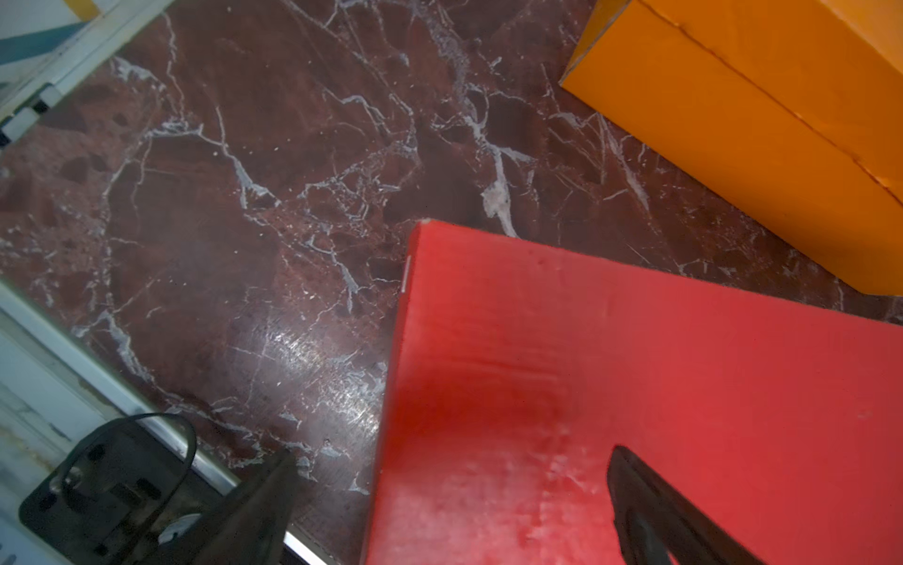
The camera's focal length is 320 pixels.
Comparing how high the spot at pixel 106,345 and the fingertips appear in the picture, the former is higher.
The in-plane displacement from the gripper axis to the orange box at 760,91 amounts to 16.5 cm right and 9.7 cm up.
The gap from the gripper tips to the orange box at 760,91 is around 23.2 cm.
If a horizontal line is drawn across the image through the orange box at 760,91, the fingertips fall below it.
